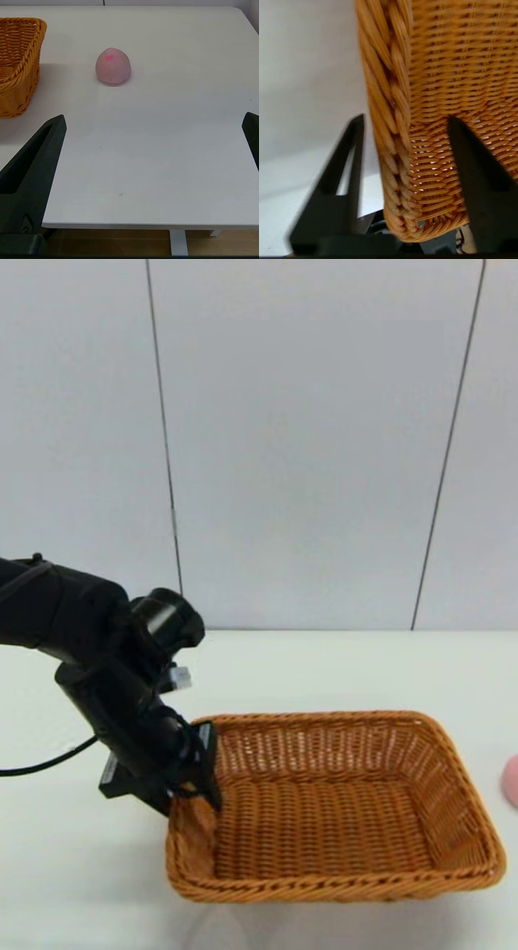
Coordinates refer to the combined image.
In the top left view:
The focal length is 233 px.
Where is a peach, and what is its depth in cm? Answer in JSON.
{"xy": [114, 66], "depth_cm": 38.2}
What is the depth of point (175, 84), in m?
0.40
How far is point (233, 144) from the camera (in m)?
0.32
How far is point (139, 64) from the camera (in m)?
0.45
